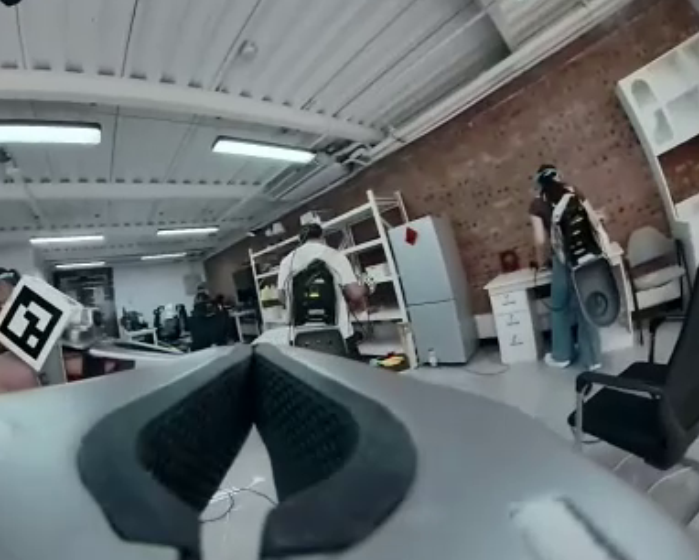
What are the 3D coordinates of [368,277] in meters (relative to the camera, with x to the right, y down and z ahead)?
(0.223, -0.030, 3.355)

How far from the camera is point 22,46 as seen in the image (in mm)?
456

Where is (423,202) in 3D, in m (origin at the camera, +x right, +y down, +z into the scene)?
(0.929, -0.904, 3.385)

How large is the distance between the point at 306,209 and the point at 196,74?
322.6 centimetres

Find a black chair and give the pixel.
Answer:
[676, 383]

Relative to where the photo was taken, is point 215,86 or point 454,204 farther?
point 454,204

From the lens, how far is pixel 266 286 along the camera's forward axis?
5.041 metres

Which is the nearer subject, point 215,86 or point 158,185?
point 215,86

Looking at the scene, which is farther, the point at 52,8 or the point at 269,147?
the point at 269,147

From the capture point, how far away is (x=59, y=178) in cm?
185.3

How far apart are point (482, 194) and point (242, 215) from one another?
12.412ft

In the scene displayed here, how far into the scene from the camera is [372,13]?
4.843 ft

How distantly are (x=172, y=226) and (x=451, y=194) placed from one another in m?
4.439

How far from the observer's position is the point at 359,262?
403.6 centimetres

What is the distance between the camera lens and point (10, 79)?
531 millimetres

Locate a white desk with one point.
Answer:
(516,288)

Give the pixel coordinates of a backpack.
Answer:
(568,240)

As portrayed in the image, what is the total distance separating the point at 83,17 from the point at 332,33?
1730mm

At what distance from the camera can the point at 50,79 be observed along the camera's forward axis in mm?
745

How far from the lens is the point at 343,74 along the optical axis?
81.91 inches

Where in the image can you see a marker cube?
(39, 324)
